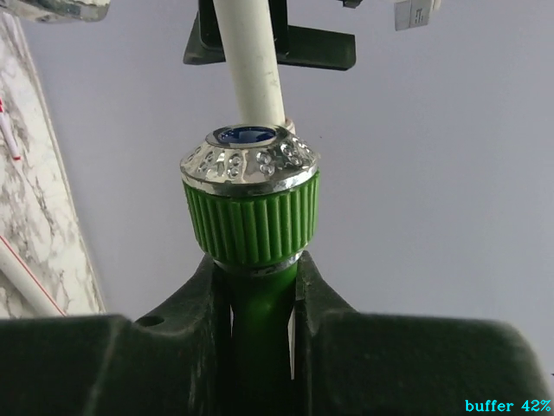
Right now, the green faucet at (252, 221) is 6.1 cm from the gripper tips.
